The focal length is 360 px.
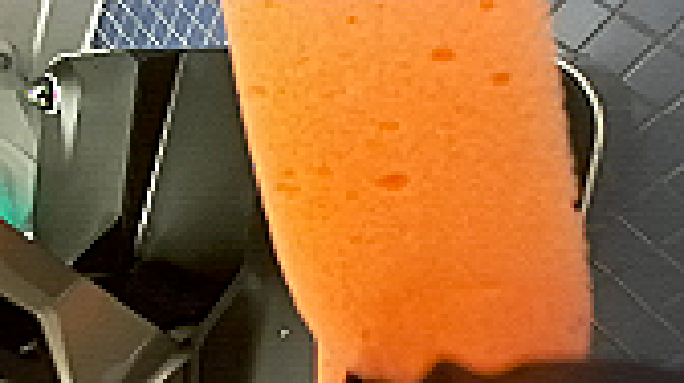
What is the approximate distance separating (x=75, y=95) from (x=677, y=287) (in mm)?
748

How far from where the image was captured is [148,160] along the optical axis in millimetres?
415

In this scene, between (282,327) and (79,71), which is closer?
(282,327)

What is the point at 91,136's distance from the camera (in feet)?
1.439

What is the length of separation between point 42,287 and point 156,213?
204 mm

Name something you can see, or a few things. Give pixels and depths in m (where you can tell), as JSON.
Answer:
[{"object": "orange sponge", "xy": [409, 185]}, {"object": "dark blue floor tiles", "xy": [633, 226], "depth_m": 0.398}]

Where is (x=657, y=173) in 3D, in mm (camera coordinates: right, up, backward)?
(350, 23, -380)

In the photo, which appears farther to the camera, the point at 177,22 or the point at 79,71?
the point at 177,22

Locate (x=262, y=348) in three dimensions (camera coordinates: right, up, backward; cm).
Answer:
(-5.9, -12.9, -29.8)

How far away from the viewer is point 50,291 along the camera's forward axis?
0.220 meters

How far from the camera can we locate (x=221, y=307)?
0.947 feet

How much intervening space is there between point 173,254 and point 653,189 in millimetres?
533

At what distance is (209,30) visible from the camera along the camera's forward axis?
2.302ft

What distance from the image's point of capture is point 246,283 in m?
0.297

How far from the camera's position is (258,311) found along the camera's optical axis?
0.966 feet

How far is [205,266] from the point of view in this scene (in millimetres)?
373

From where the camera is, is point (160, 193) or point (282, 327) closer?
point (282, 327)

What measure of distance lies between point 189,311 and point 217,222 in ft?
0.296
